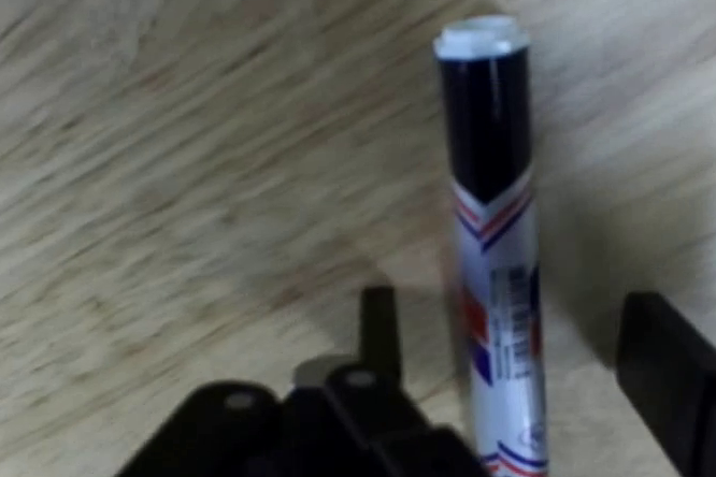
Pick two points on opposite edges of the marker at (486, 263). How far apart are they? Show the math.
True span ≈ 1.5 cm
Edge pixels: (458, 266), (538, 259)
Span in pixels = √((538 - 458)² + (266 - 259)²) = 80 px
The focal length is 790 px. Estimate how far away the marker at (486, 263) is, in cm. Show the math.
Depth = focal length · true span / span in pixels = 790 · 1.5 / 80 = 14.8 cm
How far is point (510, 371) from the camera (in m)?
0.157
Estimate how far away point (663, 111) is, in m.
0.150
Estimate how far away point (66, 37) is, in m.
0.144
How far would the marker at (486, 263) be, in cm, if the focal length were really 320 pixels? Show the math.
Depth = focal length · true span / span in pixels = 320 · 1.5 / 80 = 6.0 cm
